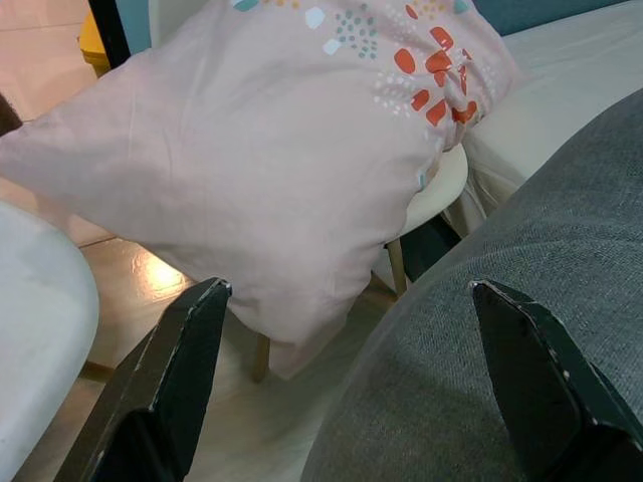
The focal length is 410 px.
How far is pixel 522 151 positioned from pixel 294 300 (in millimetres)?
440

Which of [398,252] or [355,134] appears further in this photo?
[398,252]

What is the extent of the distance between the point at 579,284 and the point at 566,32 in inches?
38.06

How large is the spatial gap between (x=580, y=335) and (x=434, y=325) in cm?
5.1

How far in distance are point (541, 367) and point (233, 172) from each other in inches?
12.66

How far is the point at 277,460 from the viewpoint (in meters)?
0.787

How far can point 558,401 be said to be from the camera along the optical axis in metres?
0.074

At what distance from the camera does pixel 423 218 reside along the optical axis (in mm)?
535

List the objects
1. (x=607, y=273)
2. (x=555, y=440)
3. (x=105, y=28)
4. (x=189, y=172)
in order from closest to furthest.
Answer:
1. (x=555, y=440)
2. (x=607, y=273)
3. (x=189, y=172)
4. (x=105, y=28)

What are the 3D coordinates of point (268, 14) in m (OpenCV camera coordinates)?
(-0.056, -0.222, 0.410)

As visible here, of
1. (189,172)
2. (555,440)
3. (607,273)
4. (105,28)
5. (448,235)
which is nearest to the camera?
(555,440)

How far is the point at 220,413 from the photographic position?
80.9 centimetres

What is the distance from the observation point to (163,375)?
7.3 centimetres

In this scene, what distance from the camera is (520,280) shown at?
0.153 metres

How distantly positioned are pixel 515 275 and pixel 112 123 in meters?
0.367

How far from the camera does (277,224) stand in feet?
1.189

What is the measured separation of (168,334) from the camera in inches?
3.20

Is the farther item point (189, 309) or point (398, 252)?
point (398, 252)

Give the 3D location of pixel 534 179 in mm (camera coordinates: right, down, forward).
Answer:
(124, -34, 243)

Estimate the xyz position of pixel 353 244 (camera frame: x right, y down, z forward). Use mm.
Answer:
(26, 6, 385)

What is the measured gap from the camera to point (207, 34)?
40.6 cm

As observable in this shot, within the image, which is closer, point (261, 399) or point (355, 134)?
point (355, 134)

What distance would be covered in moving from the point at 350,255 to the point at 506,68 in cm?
41.6
